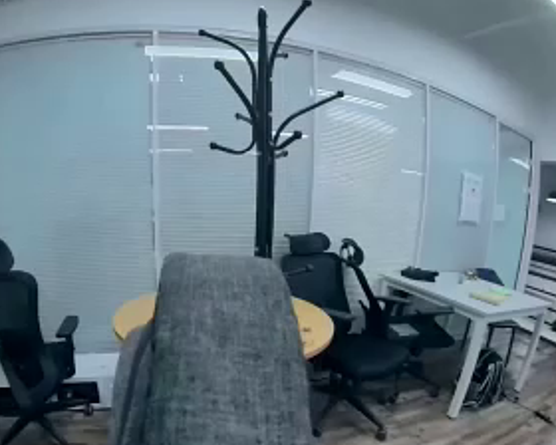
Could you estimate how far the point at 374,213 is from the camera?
2.384 m

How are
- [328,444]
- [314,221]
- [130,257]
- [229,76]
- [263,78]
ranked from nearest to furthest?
[229,76]
[263,78]
[328,444]
[130,257]
[314,221]

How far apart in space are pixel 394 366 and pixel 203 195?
150.9cm

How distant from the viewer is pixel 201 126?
188.3 cm

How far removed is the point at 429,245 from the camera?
264.1 centimetres

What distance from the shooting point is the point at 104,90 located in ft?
5.413

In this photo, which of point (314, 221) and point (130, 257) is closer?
point (130, 257)

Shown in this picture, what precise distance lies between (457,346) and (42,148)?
12.407 ft

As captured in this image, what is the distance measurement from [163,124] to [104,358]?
5.037ft

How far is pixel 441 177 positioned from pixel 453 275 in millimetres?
829

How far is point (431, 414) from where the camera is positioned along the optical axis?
168.1 centimetres

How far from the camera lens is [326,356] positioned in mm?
1596

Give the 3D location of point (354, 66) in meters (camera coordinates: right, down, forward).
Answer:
(0.587, -1.158, 2.268)

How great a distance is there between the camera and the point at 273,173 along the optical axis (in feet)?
2.576

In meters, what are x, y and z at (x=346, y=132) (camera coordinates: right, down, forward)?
(0.496, -0.652, 2.258)

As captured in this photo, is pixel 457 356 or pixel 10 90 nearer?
pixel 10 90

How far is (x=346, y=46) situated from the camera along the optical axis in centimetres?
224.6
